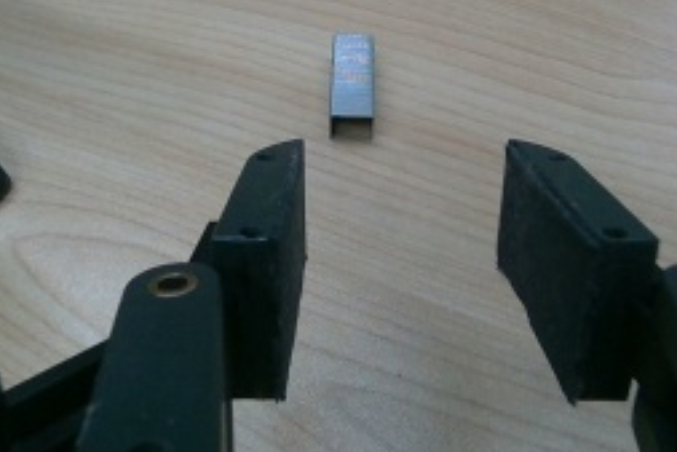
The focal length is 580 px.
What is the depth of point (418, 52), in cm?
19.4
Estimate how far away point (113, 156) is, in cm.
16.4
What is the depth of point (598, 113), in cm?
17.8
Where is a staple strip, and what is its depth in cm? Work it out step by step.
Position in the image: (351, 81)
Edge pixels: (330, 84), (373, 84)
Size in the image = 373 - 330 = 43 px
Actual size: about 1.3 cm
Distance from the camera = focal length * actual size / size in the image = 580 * 1.3 / 43 = 17.5 cm
